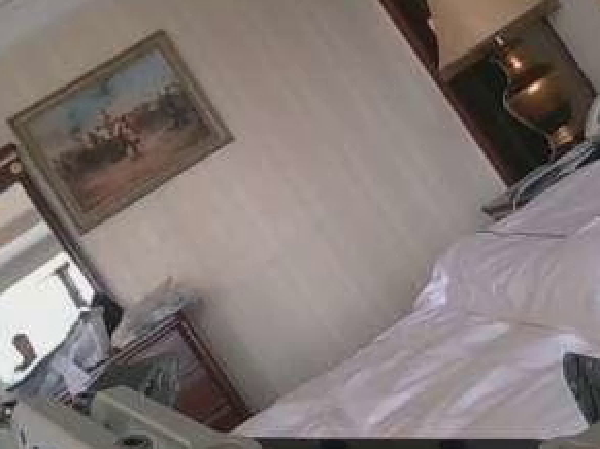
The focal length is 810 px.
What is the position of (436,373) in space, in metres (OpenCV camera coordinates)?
(0.202, 0.220, 1.199)

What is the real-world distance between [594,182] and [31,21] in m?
2.993

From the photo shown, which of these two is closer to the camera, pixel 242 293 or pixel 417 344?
pixel 417 344

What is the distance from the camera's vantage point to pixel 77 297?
11.848 feet

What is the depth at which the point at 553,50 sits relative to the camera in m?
2.655

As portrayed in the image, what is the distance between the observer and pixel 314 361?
3.743 meters

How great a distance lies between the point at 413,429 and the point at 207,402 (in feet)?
7.553

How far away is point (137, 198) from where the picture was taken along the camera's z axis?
12.184ft

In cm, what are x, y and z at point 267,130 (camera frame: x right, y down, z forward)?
(-15.2, -44.3, 380.0)

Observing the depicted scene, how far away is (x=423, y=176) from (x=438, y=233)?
285 mm

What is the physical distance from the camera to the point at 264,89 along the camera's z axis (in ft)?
12.506

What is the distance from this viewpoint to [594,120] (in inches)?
89.39

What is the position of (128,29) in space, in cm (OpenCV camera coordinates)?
(-79.6, -91.1, 376.2)

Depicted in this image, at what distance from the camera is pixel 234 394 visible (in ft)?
10.574

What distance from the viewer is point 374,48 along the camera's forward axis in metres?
3.880

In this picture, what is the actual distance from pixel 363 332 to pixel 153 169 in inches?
48.27

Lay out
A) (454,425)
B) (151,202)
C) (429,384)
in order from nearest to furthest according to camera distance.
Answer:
1. (454,425)
2. (429,384)
3. (151,202)

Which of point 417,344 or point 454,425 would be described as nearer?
point 454,425

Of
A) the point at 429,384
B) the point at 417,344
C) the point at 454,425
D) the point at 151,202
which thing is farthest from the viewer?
the point at 151,202

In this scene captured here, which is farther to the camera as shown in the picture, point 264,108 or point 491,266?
point 264,108

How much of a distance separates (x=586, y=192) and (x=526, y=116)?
3.946ft

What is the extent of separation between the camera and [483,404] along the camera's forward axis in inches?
35.70

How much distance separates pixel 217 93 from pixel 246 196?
1.654 ft
